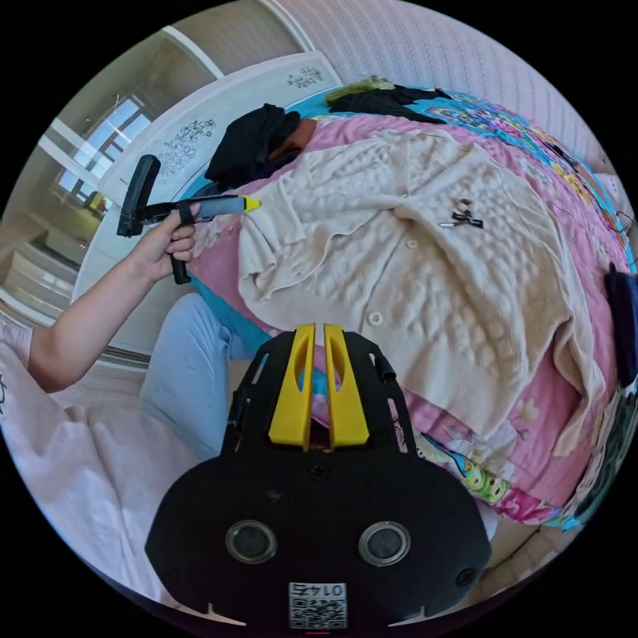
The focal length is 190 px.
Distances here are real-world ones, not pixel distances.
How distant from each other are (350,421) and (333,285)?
0.730ft

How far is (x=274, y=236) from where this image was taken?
0.301 metres

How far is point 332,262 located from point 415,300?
133 mm

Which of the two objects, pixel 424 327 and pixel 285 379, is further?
pixel 424 327

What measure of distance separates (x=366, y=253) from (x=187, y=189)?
109.6 centimetres

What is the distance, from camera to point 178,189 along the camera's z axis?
671 millimetres

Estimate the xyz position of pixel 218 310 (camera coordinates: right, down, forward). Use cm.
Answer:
(-24.4, -3.5, 41.5)

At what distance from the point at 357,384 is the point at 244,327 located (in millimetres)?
323

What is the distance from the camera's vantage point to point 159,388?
0.263m

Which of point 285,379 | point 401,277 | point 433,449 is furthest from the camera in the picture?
point 401,277

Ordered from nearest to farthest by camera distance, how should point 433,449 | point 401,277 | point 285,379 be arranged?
point 285,379, point 433,449, point 401,277

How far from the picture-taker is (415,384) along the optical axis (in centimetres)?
19.7

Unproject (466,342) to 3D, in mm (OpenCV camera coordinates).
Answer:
(179, 21, 183)

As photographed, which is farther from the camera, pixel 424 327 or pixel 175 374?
pixel 175 374

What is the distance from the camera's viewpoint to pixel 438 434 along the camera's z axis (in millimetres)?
173

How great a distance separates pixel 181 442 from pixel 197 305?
1.074ft

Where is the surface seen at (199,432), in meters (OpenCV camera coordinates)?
(-0.211, 0.191, 0.257)

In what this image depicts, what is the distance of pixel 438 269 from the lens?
0.219 metres

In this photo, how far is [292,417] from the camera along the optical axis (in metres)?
0.065

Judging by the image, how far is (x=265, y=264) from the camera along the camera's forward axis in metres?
0.292

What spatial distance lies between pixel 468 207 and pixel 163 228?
0.484 m

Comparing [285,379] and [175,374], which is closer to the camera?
[285,379]

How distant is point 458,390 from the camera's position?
0.568 ft
